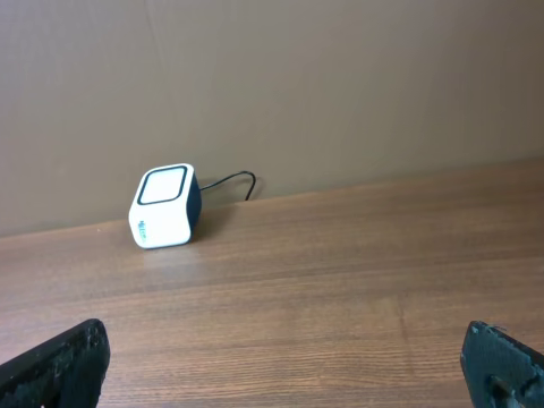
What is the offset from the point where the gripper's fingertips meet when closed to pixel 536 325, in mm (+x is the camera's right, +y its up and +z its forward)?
(218, -67, 201)

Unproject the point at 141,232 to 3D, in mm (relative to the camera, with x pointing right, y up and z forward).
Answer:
(-190, -42, 544)

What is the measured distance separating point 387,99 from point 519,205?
0.24m

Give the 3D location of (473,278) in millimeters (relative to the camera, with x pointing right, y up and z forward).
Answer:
(204, -75, 362)

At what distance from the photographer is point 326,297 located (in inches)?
15.01

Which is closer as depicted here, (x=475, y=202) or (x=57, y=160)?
(x=475, y=202)

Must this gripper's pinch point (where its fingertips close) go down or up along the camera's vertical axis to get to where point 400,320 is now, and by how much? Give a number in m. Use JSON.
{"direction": "down", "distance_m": 0.073}

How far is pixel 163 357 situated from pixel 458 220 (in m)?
0.38

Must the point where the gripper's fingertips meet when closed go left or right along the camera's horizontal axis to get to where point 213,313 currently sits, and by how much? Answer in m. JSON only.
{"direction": "left", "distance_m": 0.065}

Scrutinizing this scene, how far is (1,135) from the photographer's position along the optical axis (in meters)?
0.66

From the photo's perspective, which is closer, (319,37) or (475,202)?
(475,202)

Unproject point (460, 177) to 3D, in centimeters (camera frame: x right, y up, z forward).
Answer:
(29.8, 4.2, 56.7)

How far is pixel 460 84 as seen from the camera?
1.784 feet

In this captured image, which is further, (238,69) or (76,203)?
(76,203)

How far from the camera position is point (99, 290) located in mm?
483

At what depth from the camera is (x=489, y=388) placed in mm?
81

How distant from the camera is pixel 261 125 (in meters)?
0.60

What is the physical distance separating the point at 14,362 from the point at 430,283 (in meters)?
0.37

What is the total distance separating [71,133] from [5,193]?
20.0 cm

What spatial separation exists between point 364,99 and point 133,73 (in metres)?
0.37

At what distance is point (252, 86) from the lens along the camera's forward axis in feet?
1.90

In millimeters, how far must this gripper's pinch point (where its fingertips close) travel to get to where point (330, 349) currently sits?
248

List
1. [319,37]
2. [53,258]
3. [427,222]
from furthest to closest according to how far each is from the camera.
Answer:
[53,258], [319,37], [427,222]

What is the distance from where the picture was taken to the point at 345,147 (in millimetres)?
605

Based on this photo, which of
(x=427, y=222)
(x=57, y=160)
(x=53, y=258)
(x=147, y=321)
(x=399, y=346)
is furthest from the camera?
(x=57, y=160)

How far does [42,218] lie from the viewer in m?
0.72

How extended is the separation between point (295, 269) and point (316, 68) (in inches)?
12.20
